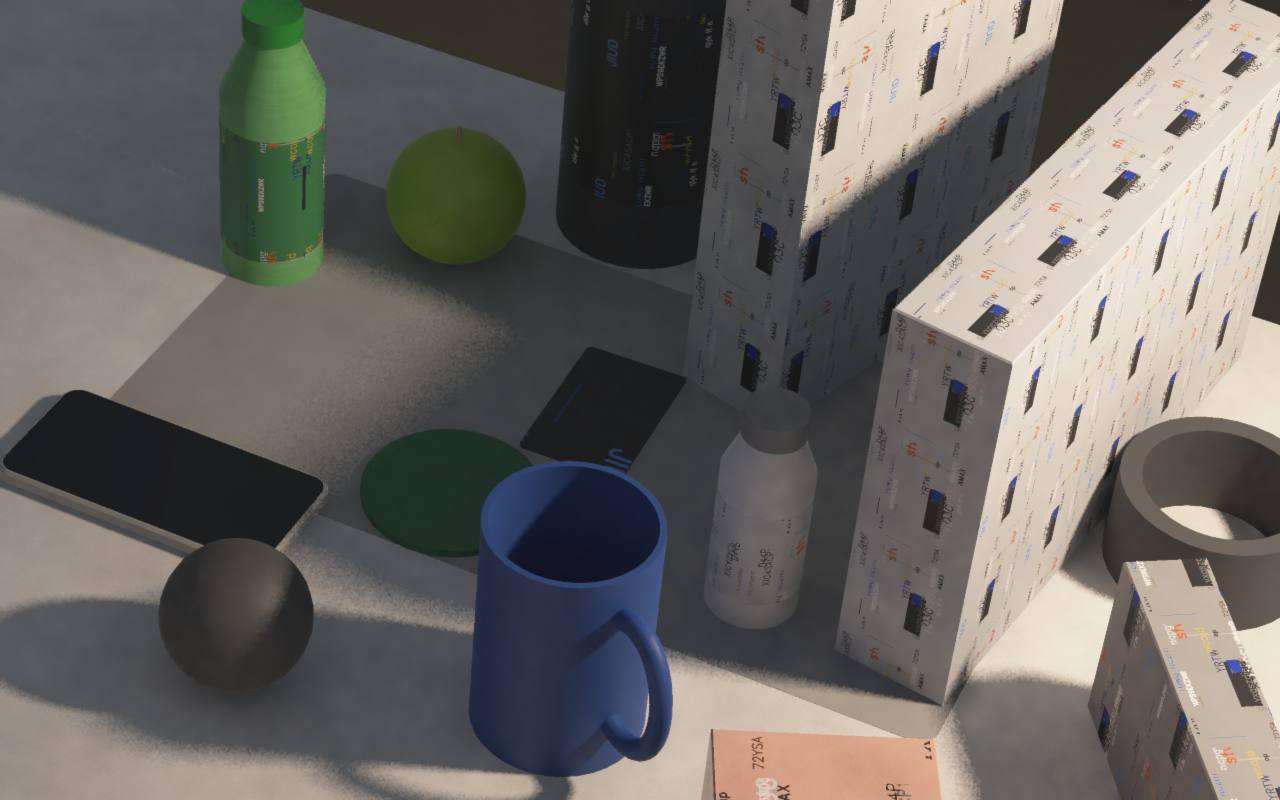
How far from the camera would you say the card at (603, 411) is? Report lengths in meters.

Its depth is about 1.51 m.

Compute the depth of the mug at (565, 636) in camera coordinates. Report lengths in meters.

It's 1.27 m away.

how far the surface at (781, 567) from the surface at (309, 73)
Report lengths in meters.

roughly 0.35 m

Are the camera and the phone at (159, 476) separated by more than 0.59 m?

yes

